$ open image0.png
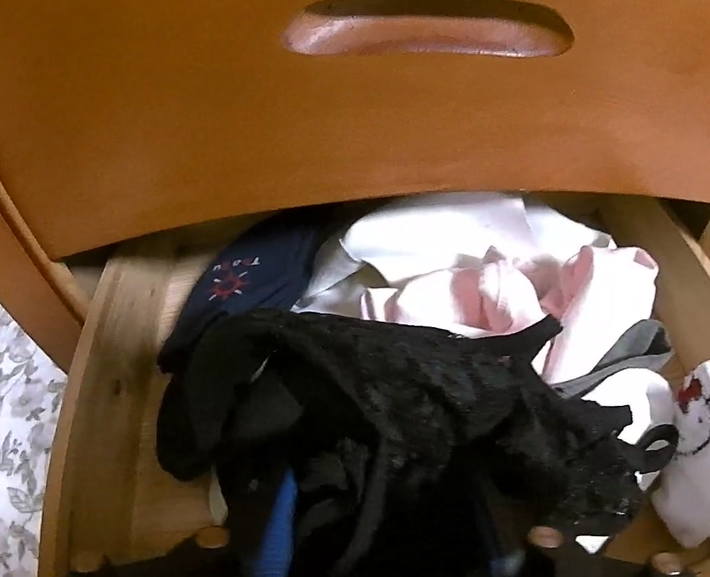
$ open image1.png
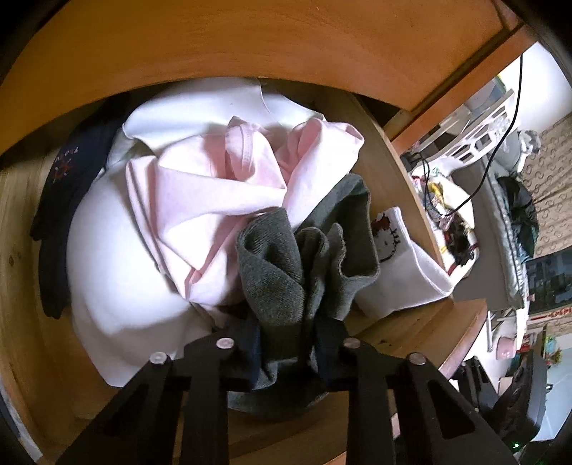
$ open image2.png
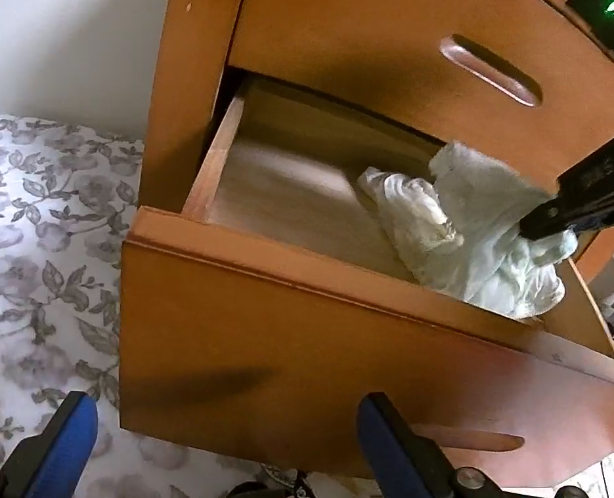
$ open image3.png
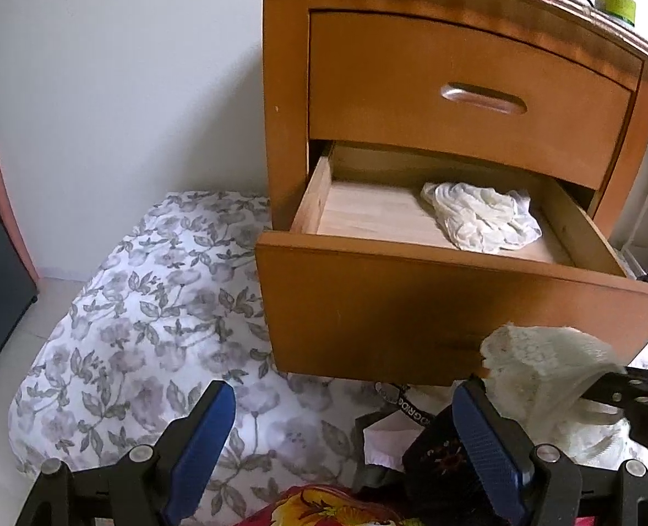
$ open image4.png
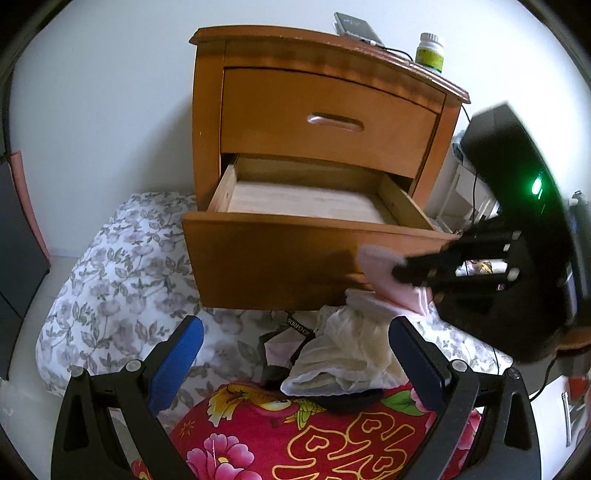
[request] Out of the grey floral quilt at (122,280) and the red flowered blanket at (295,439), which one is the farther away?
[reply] The grey floral quilt
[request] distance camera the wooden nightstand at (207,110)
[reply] 28.4 cm
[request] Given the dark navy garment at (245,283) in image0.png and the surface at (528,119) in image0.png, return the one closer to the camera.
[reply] The surface at (528,119) in image0.png
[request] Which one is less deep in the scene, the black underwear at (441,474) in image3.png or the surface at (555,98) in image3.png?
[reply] The black underwear at (441,474) in image3.png
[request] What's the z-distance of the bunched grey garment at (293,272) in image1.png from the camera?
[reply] 10.5 cm
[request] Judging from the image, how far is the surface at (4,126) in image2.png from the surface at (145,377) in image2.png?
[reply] 69.2 cm
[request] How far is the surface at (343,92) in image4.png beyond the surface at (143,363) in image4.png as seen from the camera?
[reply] 22.0 cm
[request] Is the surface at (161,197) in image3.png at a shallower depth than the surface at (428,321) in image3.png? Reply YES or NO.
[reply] NO
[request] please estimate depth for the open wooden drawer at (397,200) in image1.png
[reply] 18.5 cm
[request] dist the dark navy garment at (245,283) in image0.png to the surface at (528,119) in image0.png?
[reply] 16.2 cm
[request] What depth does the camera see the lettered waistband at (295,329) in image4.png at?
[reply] 31.2 cm
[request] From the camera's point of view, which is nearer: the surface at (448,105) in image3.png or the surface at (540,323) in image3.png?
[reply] The surface at (540,323) in image3.png
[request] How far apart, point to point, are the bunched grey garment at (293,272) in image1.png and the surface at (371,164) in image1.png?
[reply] 15.9 cm
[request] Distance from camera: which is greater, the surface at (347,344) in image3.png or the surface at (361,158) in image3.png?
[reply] The surface at (361,158) in image3.png
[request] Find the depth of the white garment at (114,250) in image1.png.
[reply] 8.0 cm
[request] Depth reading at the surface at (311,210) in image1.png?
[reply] 11.9 cm
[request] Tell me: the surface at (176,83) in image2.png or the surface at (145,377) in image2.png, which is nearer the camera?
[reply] The surface at (145,377) in image2.png
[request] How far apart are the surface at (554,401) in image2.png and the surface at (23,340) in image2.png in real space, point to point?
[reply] 43.4 cm
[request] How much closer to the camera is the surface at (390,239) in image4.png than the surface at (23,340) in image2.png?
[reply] 7.5 cm
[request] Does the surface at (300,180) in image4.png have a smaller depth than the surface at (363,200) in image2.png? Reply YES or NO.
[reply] NO
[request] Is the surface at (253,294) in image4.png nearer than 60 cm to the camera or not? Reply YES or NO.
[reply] YES
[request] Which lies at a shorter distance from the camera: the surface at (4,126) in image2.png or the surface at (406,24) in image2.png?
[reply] The surface at (406,24) in image2.png
